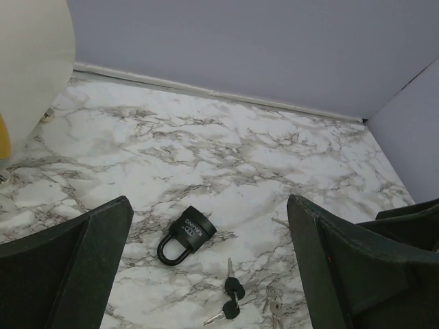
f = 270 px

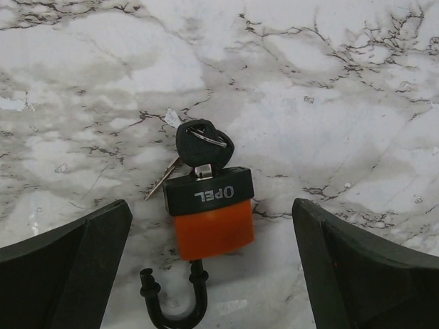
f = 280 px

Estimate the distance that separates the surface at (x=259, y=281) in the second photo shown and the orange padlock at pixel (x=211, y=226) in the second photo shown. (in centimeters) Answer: 5.5cm
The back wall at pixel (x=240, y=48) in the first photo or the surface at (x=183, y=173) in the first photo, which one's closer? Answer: It's the surface at (x=183, y=173) in the first photo.
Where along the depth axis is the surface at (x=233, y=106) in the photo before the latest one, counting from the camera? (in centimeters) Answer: Estimated at 63.8cm.
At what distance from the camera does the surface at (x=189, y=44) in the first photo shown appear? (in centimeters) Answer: Looks like 54.6cm.
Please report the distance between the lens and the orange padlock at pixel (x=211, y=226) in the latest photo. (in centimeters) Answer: Its depth is about 14.0cm.
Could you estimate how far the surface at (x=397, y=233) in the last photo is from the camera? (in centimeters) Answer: The surface at (x=397, y=233) in the last photo sits about 18.8cm away.
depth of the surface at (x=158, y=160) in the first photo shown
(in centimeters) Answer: It's 46.7cm away.
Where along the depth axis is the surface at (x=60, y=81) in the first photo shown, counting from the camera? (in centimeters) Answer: Approximately 35.9cm.
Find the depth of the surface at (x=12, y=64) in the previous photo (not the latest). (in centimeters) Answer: Looks like 24.0cm.
